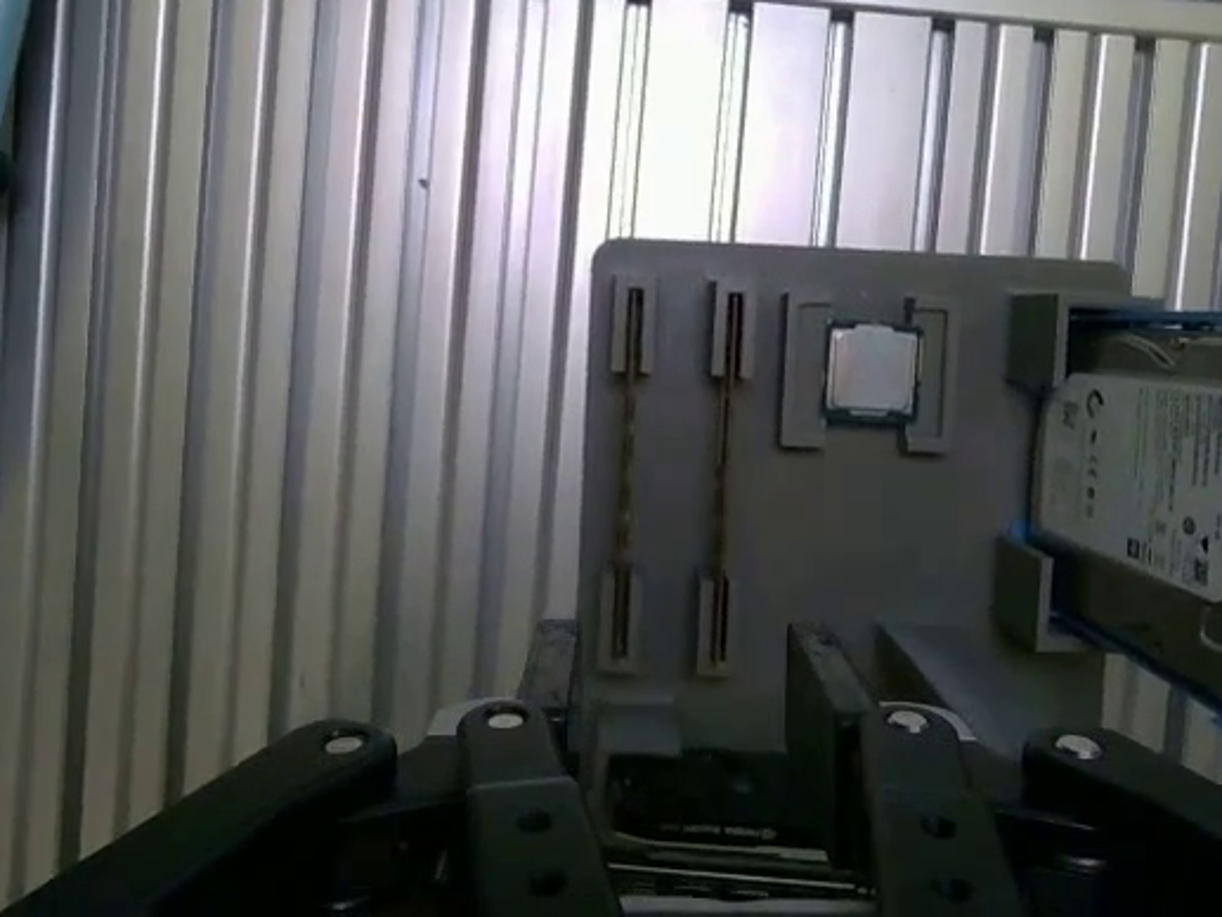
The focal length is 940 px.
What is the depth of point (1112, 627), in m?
0.30
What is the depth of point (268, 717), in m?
0.37
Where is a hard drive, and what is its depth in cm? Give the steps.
Position in the image: (1201, 457)
Endpoints: (1203, 322), (1203, 696)
Apparent size = 696 - 322 = 374 px
Real size ≈ 10.3 cm
Depth = focal length * real size / apparent size = 940 * 10.3 / 374 = 25.9 cm
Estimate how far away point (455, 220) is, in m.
0.36
